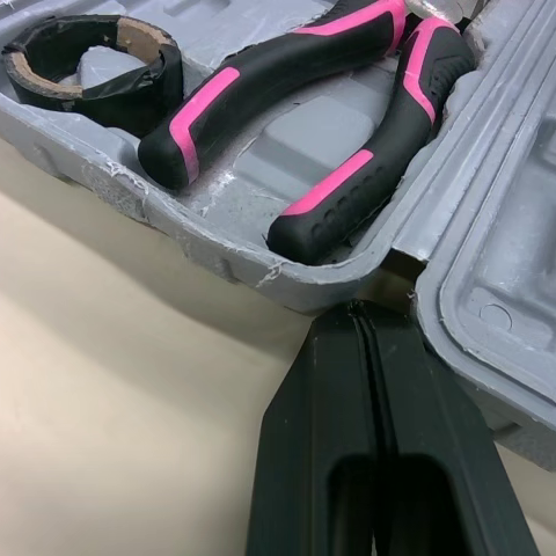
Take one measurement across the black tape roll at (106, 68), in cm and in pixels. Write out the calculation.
Physical span: about 4.3 cm
Opposite edges: (13, 41), (182, 91)
Apparent span = sqrt((182 - 13)^2 + (91 - 41)^2) = 176 px
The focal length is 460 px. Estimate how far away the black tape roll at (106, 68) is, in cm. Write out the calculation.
Distance = focal length * physical span / apparent span = 460 * 4.3 / 176 = 11.2 cm
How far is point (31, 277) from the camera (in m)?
0.10
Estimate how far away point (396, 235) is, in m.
0.09
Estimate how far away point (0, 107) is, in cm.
9.9
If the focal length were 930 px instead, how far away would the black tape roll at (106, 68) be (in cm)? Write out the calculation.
Distance = focal length * physical span / apparent span = 930 * 4.3 / 176 = 22.7 cm
